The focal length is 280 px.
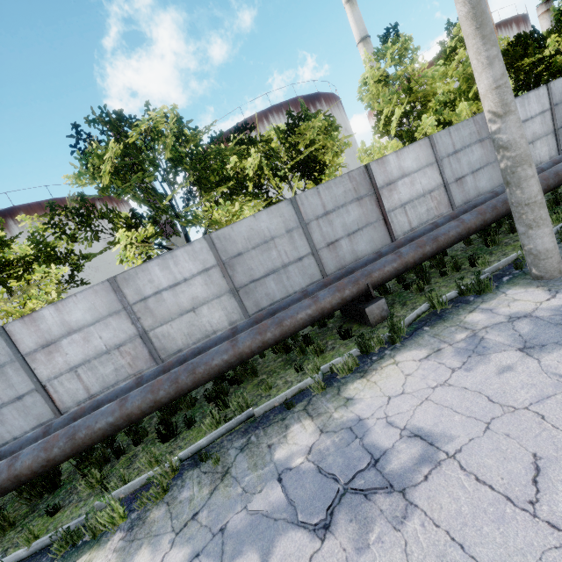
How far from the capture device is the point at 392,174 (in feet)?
32.5

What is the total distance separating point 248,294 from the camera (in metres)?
8.83

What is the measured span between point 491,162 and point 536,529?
12529mm

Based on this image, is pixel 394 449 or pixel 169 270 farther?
pixel 169 270

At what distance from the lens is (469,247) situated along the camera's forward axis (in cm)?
884

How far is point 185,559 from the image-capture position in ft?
10.8

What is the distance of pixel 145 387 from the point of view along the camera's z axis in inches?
221

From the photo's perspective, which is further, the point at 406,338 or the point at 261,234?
the point at 261,234

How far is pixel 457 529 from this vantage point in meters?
2.47

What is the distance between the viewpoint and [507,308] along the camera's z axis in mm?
5070

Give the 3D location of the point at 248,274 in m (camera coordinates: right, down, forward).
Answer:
(-1.03, -0.21, 8.76)

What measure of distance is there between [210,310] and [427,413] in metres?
6.45

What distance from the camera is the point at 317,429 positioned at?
4.32m

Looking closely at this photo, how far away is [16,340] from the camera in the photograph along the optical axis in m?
7.42

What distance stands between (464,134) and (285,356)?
10592 mm

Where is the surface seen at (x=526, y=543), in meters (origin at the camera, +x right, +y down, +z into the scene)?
(1.92, 2.06, 2.20)

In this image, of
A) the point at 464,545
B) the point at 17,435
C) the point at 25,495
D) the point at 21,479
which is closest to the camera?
the point at 464,545

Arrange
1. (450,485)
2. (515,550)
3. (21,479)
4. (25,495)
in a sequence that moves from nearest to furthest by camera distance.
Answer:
1. (515,550)
2. (450,485)
3. (21,479)
4. (25,495)

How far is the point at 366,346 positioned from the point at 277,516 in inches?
129

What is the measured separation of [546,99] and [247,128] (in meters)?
12.2

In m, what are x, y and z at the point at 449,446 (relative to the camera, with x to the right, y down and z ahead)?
(1.91, 1.88, 3.18)

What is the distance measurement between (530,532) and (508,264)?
6.01m

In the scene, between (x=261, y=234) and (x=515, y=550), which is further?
(x=261, y=234)
